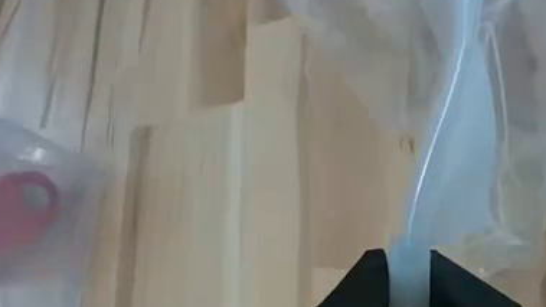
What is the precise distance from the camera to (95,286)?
1.036ft

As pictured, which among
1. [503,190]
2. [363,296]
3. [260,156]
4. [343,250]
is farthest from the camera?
[260,156]

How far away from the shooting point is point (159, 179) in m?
0.32

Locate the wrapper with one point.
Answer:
(414, 242)

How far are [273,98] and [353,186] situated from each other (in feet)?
0.27

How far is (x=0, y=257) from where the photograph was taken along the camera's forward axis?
0.33 m

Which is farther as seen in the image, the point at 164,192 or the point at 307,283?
the point at 164,192

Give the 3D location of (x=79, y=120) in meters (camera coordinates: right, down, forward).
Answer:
(-0.139, -0.023, 0.373)

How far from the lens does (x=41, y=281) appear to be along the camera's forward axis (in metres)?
0.34

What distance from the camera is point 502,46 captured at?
0.24 metres

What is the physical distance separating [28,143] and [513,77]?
0.28 m

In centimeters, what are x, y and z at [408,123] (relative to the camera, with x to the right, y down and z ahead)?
(7.5, -1.7, 25.3)

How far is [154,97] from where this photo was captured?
1.138 ft

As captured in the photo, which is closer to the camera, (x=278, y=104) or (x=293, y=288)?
(x=293, y=288)

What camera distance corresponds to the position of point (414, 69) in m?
0.26

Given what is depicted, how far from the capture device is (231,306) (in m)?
0.27

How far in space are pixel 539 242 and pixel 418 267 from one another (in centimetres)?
14.8

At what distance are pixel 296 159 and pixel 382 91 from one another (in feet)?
0.21
